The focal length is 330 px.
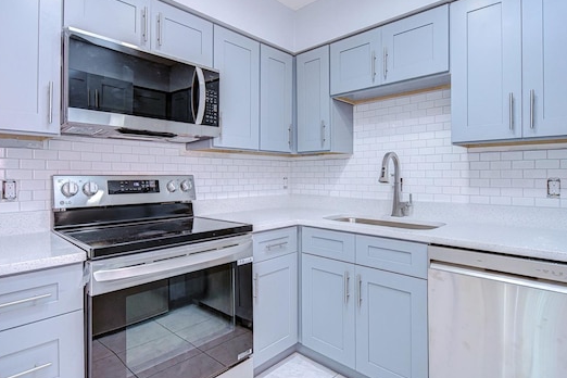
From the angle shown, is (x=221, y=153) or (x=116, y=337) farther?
(x=221, y=153)

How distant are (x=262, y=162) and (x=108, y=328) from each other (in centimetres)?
185

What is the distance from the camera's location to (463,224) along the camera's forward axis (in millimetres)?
2032

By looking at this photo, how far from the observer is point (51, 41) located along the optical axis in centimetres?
145

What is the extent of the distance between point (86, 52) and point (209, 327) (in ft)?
4.81

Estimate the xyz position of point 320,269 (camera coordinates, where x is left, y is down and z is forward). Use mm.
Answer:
(-243, 528, 2144)

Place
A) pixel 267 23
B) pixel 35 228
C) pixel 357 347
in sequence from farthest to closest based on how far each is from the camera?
pixel 267 23
pixel 357 347
pixel 35 228

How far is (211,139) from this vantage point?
2131 millimetres

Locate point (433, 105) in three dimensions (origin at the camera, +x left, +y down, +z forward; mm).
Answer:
(-1056, -586, 2289)

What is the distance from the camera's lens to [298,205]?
3.10 m

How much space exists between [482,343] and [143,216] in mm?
1908

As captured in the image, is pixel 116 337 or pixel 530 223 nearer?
pixel 116 337

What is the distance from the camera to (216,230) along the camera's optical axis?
168cm

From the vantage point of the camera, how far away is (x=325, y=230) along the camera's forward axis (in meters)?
2.11

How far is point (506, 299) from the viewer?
142cm

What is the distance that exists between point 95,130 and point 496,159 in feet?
7.65

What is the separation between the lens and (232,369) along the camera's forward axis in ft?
5.82

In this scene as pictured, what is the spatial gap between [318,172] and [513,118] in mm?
1547

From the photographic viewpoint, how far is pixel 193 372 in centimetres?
159

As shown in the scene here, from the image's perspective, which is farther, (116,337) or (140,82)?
(140,82)

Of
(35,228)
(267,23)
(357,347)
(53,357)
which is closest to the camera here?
(53,357)

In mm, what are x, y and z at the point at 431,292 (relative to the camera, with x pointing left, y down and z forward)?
(-739, 516, 1647)

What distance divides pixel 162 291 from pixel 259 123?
1404mm
